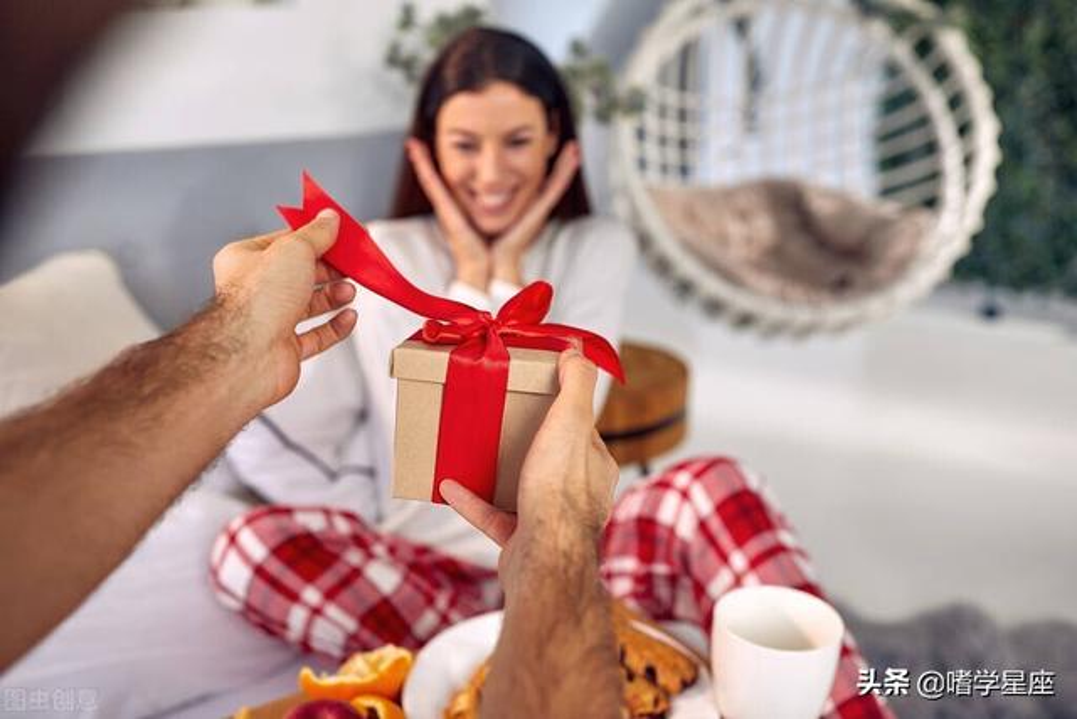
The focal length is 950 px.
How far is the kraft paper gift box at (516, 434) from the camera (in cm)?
62.4
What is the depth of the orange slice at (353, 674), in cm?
82.8
